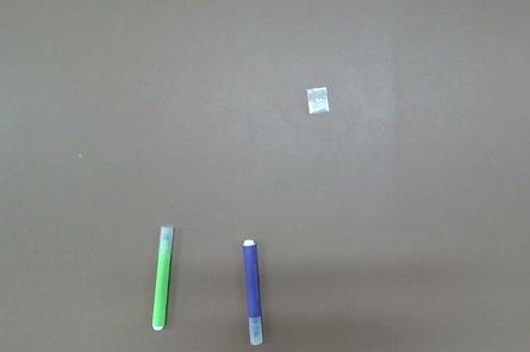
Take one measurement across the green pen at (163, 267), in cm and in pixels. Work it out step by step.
Real size: about 13.3 cm
Endpoints: (158, 330), (167, 226)
Size in pixels = sqrt((167 - 158)^2 + (330 - 226)^2) = 104 px
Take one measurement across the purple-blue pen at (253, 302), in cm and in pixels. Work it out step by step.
Real size: about 13.4 cm
Endpoints: (249, 239), (257, 345)
Size in pixels = sqrt((257 - 249)^2 + (345 - 239)^2) = 106 px
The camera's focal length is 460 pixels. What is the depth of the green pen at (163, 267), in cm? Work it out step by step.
Depth = focal length * real size / size in pixels = 460 * 13.3 / 104 = 58.8 cm
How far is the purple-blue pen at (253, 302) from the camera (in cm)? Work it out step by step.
Depth = focal length * real size / size in pixels = 460 * 13.4 / 106 = 58.2 cm
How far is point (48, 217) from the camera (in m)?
0.58
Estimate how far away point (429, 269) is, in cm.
56.7
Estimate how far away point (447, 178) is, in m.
0.56
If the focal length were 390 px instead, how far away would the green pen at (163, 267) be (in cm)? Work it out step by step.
Depth = focal length * real size / size in pixels = 390 * 13.3 / 104 = 49.9 cm
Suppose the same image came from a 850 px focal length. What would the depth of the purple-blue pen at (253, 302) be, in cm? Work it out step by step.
Depth = focal length * real size / size in pixels = 850 * 13.4 / 106 = 107.5 cm
